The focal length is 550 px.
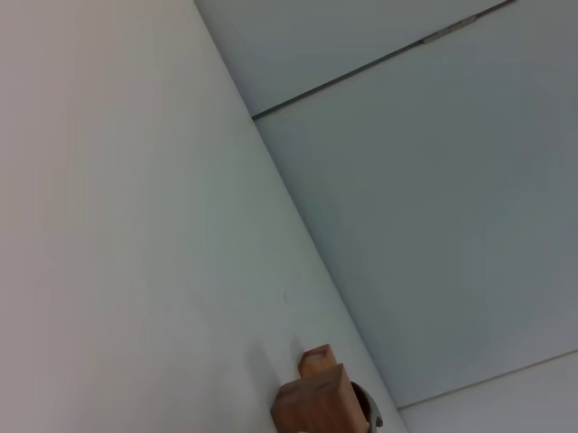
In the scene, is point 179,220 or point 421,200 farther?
point 421,200

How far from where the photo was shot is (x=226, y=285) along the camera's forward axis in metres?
0.234

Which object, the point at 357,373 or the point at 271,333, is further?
the point at 357,373

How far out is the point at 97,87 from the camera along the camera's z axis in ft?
0.630

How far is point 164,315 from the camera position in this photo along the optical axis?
0.543 feet

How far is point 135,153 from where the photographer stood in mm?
199

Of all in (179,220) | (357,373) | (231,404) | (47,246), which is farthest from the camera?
(357,373)

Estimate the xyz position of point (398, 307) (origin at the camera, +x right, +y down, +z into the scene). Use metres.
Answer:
(0.127, 0.097, 0.606)

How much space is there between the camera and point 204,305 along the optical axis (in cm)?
20.0

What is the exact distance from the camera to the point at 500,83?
51.5 centimetres

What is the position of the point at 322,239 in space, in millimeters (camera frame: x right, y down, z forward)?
(42, 22, 579)

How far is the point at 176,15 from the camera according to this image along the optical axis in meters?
0.389

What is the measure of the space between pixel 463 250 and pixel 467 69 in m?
0.185

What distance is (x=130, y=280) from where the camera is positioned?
15.5 centimetres

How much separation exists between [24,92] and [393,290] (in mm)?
504

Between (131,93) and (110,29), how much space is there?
1.27 inches

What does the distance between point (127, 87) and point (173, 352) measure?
115 millimetres

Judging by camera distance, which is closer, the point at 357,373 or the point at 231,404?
the point at 231,404

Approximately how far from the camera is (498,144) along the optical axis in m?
0.537

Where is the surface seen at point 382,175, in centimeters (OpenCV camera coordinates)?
(10.0, -4.4, 55.1)

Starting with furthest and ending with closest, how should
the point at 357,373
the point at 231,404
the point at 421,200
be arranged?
the point at 421,200 > the point at 357,373 > the point at 231,404

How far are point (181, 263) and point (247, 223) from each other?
5.10 inches

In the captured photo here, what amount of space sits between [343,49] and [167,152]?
311 millimetres
